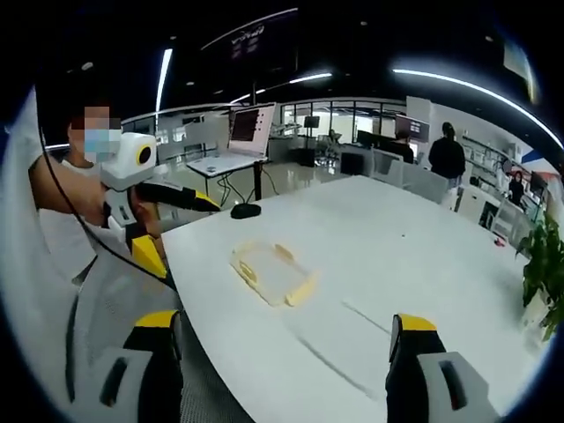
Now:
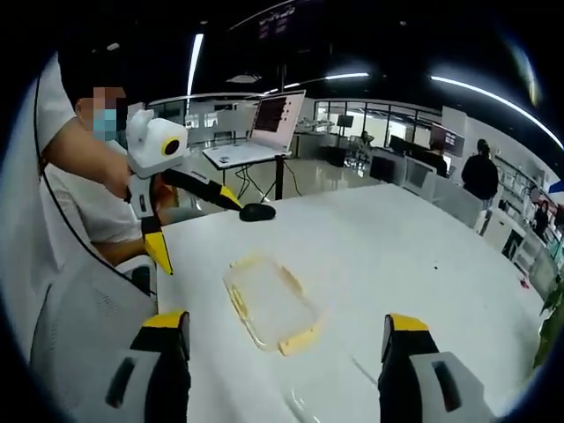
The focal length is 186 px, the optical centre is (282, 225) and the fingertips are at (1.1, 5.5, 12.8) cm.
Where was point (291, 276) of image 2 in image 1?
[283, 249]
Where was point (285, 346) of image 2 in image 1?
[290, 298]
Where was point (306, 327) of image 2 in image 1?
[302, 284]
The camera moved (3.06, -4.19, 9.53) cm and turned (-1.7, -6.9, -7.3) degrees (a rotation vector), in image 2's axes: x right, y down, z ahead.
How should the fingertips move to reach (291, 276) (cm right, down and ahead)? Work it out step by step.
Same point in image 1: (283, 249)
Lens distortion: small
Corrected for the turn = (283, 249) rotated by (1.7, 6.9, 7.3) degrees = (303, 245)
Parallax in y = 245 − 276 = -31 px
Pixels from centre = 245 − 225 = 20 px
Depth = (focal length × move down − pixels from centre × move ahead) ÷ parallax = (186 × (-4.19) − 20 × 9.53) ÷ (-31) = (-779.34 − 190.6) ÷ (-31) = -969.94 ÷ (-31) = 31.3 cm
Right of the camera ≈ 1.4 cm
Down from the camera ≈ 8.8 cm
Offset = (right, down, depth) − fingertips = (1.4, 8.8, 31.3) − (1.1, 5.5, 12.8) = (0.3, 3.3, 18.5) cm
Would the fingertips close on that exact spot? no
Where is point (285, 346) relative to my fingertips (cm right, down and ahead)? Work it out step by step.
Same point in image 1: (290, 298)
Lens distortion: too large to triangulate
Depth ≈ 21.3 cm
Right of the camera ≈ 0.3 cm
Down from the camera ≈ 16.4 cm
Offset = (right, down, depth) − fingertips = (0.3, 16.4, 21.3) − (1.1, 5.5, 12.8) = (-0.8, 10.9, 8.5) cm
Would the fingertips close on that exact spot? no
